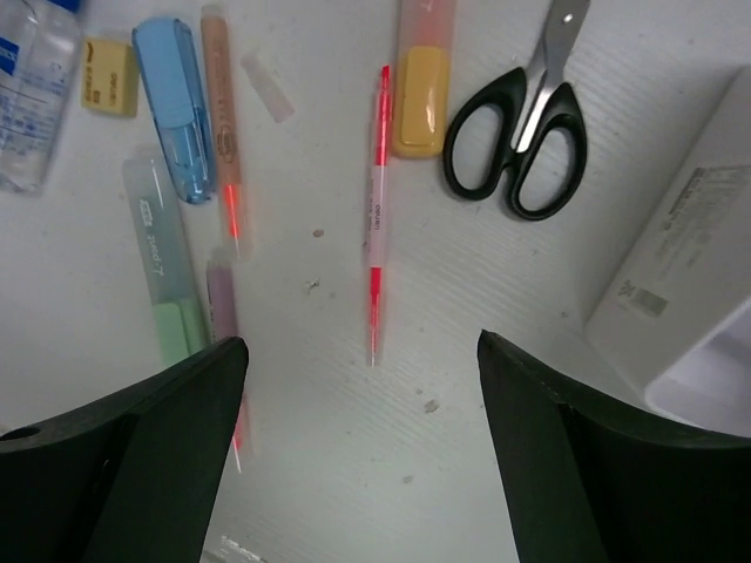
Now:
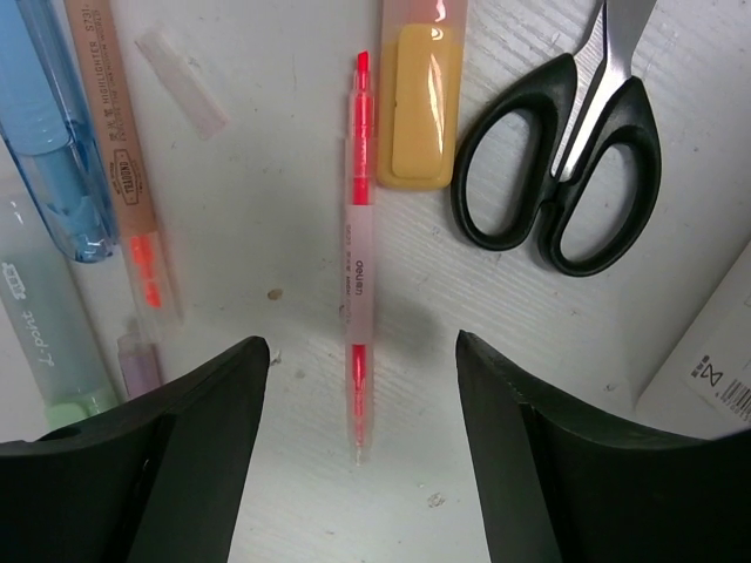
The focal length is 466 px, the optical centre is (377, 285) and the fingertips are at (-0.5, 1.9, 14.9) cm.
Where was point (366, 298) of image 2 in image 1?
[382, 233]
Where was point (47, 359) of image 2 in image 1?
[159, 270]
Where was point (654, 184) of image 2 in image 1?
[583, 154]
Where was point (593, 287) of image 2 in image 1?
[547, 233]
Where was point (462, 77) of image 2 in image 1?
[450, 82]
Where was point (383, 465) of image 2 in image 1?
[390, 370]
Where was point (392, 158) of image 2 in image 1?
[402, 132]
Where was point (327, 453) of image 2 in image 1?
[350, 358]
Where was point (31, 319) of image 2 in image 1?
[153, 240]
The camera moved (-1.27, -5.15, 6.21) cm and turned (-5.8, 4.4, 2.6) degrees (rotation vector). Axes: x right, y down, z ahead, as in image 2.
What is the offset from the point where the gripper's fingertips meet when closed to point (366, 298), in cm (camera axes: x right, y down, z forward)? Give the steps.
In image 1: (382, 233)
Lens distortion: small
Corrected for the turn = (382, 233) rotated by (5.8, -4.4, -2.6) degrees = (342, 185)
Shift in y = 185 - 298 = -113 px
Pixels from centre = 185 - 285 = -100 px
Depth = (focal length · move down - pixels from centre · move ahead) / shift = (466 · (-5.15) - (-100) · 6.21) / (-113) = (-2399.9 - (-621)) / (-113) = -1778.9 / (-113) = 15.7 cm
Right of the camera = (x - centre x) · depth / focal length = (366 - 377) · 15.7 / 466 = -0.4 cm
Down from the camera = (y - centre y) · depth / focal length = (298 - 285) · 15.7 / 466 = 0.4 cm
From the fingertips = (right, down, depth) - fingertips = (-0.4, 0.4, 15.7) - (-0.5, 1.9, 14.9) = (0.1, -1.5, 0.8) cm
Between the fingers? no
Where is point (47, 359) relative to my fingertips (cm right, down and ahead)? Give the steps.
In image 1: (159, 270)
Lens distortion: small
Corrected for the turn = (159, 270) rotated by (5.8, -4.4, -2.6) degrees = (110, 232)
Shift in y = 232 - 359 = -127 px
Pixels from centre = 232 - 285 = -53 px
Depth = (focal length · move down - pixels from centre · move ahead) / shift = (466 · (-5.15) - (-53) · 6.21) / (-127) = (-2399.9 - (-329.13)) / (-127) = -2070.77 / (-127) = 16.3 cm
Right of the camera ≈ -11.7 cm
Down from the camera ≈ 2.7 cm
From the fingertips = (right, down, depth) - fingertips = (-11.7, 2.7, 16.3) - (-0.5, 1.9, 14.9) = (-11.2, 0.8, 1.4) cm
Between the fingers? no
